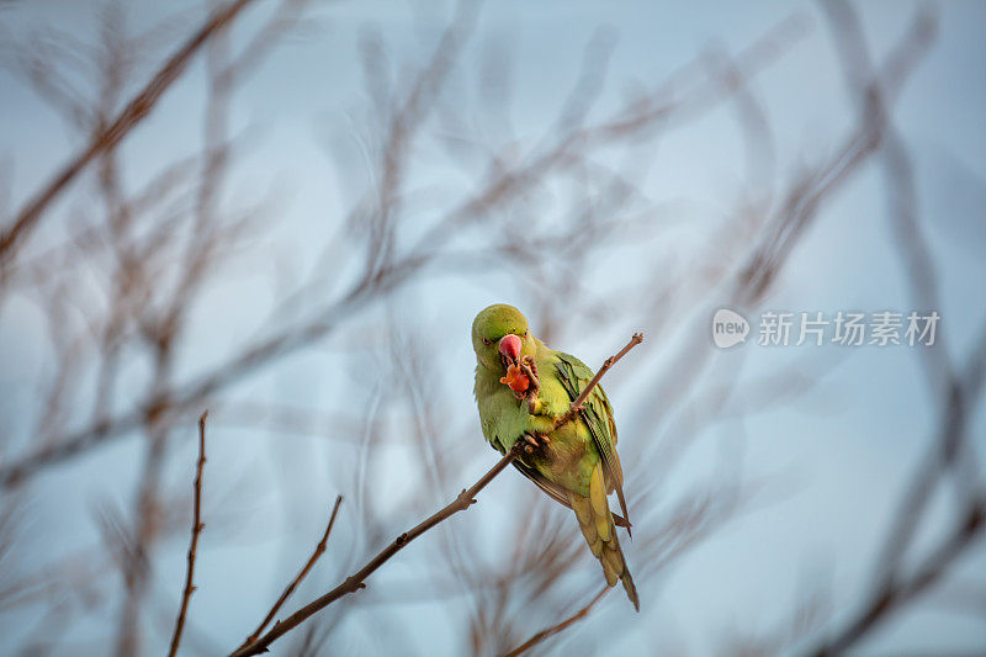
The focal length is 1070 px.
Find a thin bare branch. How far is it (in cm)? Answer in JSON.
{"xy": [296, 578], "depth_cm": 86.4}
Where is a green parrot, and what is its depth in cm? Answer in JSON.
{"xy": [551, 450], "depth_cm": 108.4}
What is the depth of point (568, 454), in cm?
109.0
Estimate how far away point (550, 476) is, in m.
1.109
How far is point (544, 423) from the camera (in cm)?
105.7
